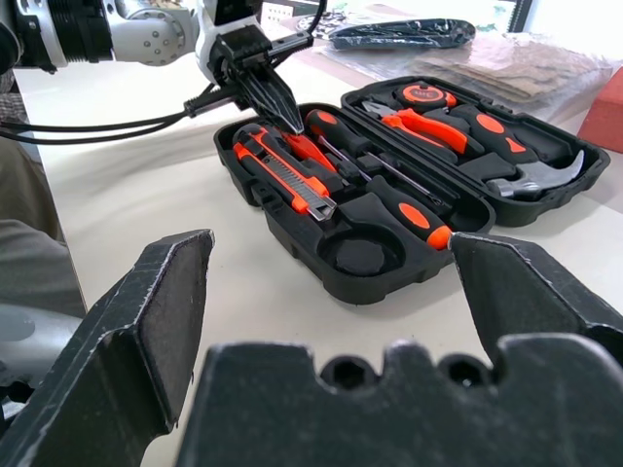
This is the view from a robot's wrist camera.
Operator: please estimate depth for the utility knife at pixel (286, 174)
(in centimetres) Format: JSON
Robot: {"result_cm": 31.9}
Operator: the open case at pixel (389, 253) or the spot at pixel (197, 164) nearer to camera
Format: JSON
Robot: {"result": "open case at pixel (389, 253)"}
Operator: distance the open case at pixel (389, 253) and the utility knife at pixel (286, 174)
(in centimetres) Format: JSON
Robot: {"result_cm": 11.2}
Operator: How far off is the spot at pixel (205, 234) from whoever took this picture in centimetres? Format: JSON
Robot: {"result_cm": 9.8}
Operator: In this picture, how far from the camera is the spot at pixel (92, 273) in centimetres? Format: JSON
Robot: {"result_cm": 27.1}
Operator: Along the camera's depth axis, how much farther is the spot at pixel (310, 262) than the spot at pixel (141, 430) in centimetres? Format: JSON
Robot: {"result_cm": 19.0}
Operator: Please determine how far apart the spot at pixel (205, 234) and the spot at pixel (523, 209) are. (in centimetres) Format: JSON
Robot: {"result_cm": 26.1}
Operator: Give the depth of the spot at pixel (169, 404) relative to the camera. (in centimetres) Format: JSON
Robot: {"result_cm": 6.6}
